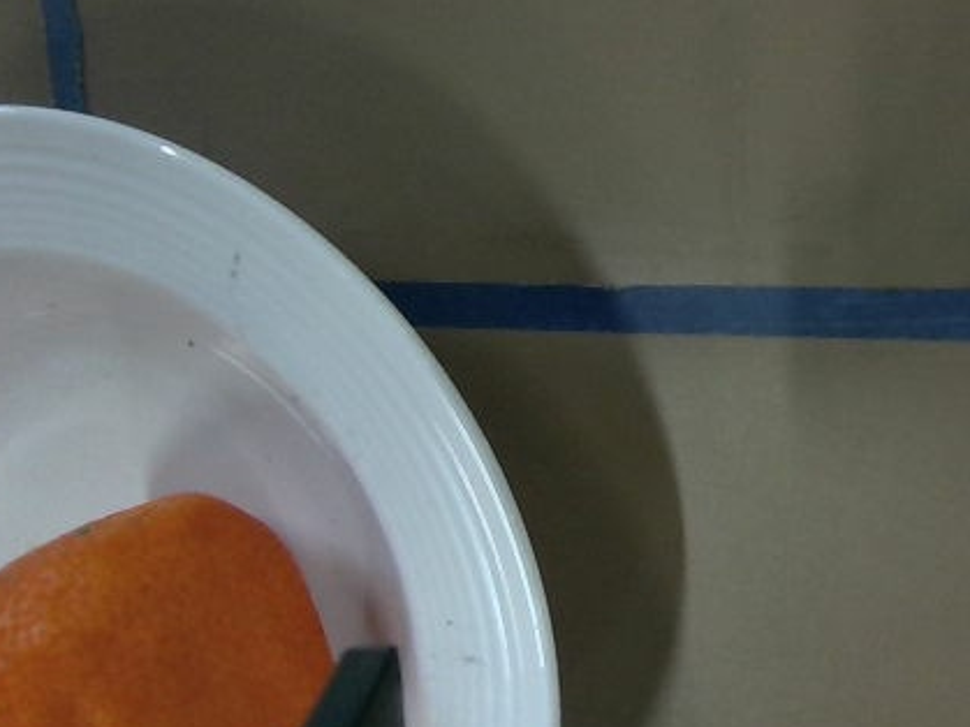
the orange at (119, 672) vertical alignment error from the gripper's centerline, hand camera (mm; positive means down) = +16
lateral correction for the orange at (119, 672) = left
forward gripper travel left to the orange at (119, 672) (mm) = 28
